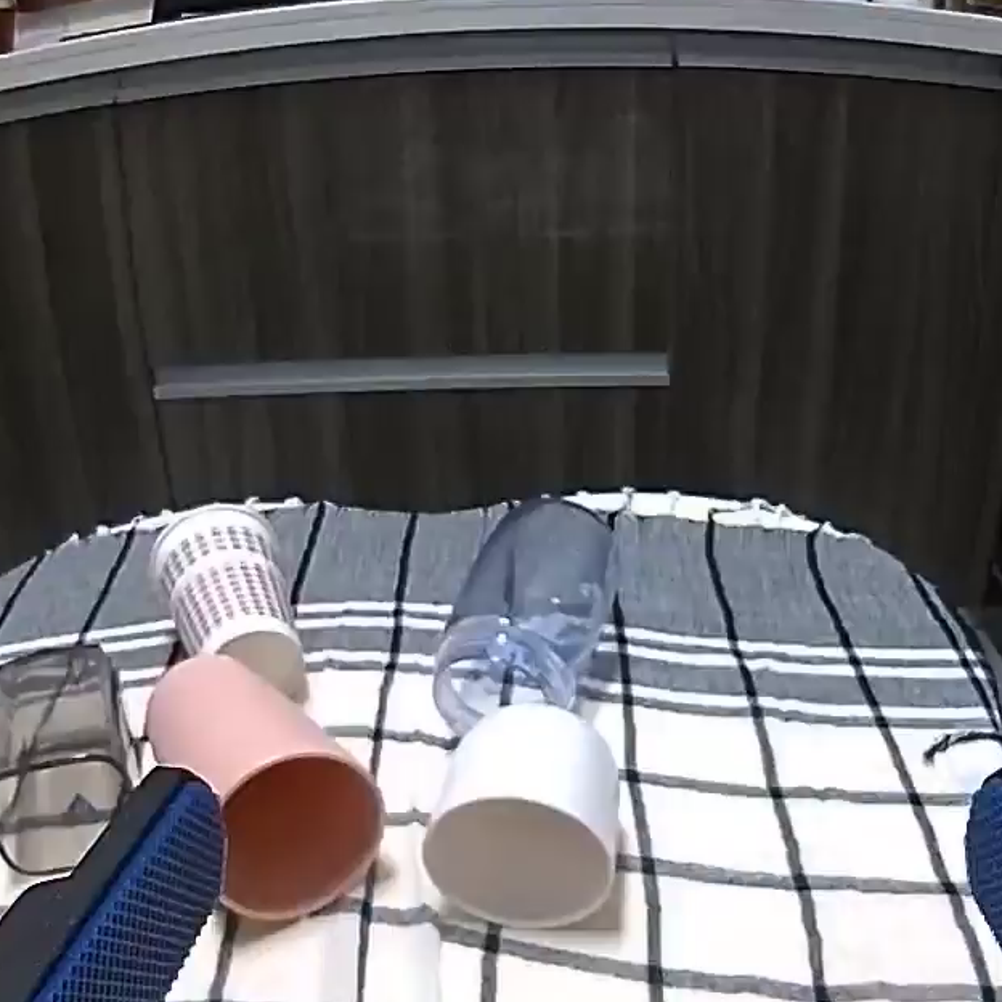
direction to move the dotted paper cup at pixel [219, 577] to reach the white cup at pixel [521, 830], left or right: right
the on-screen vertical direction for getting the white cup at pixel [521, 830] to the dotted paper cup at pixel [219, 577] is up
